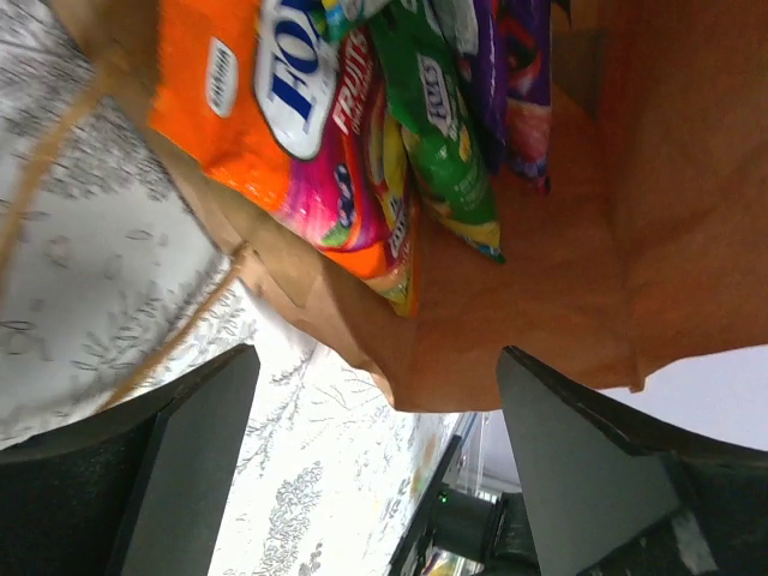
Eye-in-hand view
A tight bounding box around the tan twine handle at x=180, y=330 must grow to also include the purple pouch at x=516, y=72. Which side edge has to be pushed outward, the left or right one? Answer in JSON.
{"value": "right"}
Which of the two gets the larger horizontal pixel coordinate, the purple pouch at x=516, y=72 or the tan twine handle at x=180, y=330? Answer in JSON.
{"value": "the purple pouch"}
